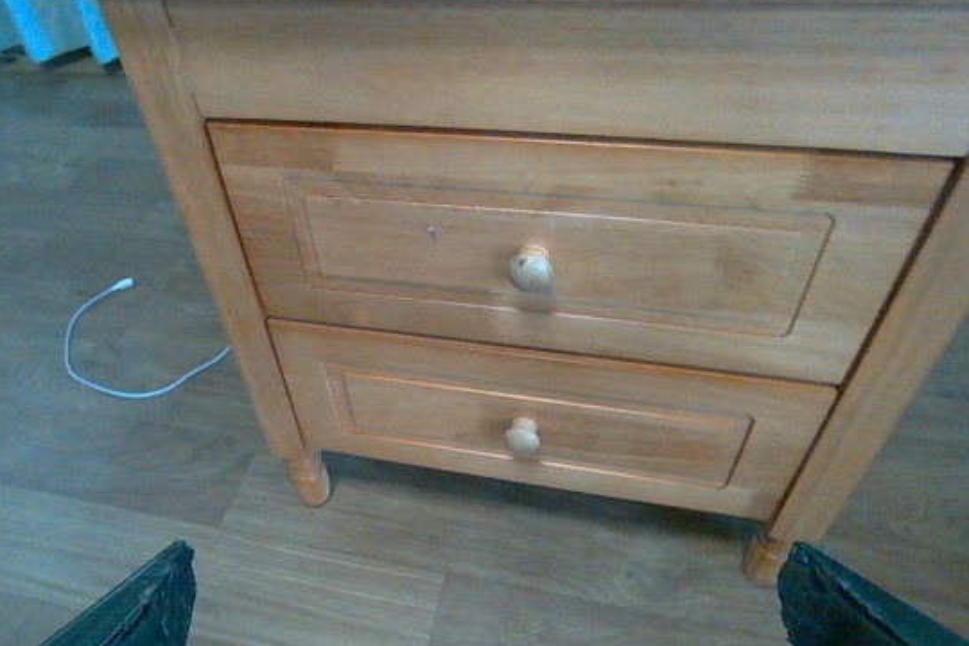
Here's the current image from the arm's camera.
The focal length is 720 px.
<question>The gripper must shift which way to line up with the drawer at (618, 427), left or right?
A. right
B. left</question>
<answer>A. right</answer>
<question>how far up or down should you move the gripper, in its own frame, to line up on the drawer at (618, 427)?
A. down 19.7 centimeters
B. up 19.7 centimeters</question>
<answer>A. down 19.7 centimeters</answer>
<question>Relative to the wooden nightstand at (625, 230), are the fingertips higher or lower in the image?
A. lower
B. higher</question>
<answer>A. lower</answer>
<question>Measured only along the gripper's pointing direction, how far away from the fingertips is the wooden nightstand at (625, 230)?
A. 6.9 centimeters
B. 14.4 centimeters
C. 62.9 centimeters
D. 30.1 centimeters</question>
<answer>D. 30.1 centimeters</answer>
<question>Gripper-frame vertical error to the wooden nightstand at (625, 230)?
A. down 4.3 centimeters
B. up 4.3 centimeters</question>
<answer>A. down 4.3 centimeters</answer>
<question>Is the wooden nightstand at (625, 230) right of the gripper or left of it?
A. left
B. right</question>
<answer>B. right</answer>
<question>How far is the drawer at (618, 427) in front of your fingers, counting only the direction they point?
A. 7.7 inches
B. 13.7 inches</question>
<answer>B. 13.7 inches</answer>
